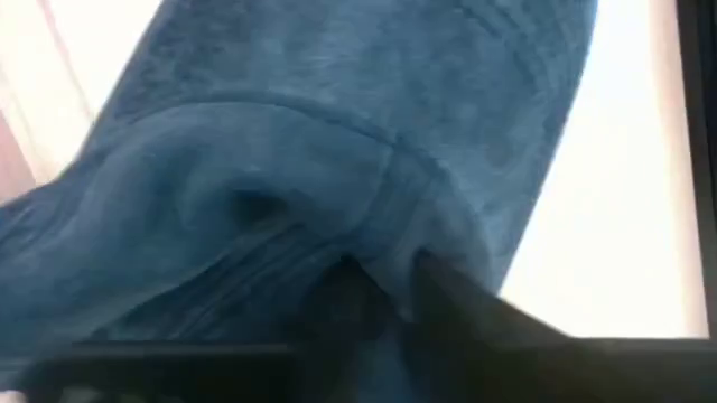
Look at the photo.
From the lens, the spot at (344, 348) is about 0.062 m away.
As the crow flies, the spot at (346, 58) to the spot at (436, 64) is 0.027 m.
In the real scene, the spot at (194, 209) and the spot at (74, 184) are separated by 0.038 m, point to point.
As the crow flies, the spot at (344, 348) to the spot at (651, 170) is 0.165 m.
